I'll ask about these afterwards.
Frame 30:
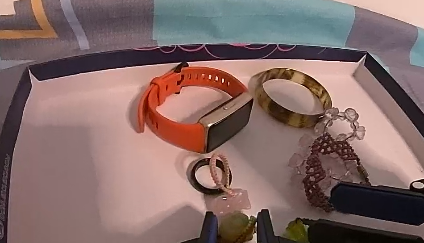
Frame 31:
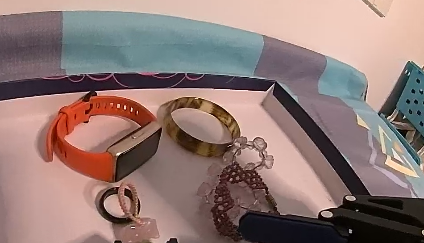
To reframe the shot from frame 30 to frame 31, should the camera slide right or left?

Right

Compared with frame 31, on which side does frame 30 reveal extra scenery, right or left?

Left

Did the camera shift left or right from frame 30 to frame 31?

Right

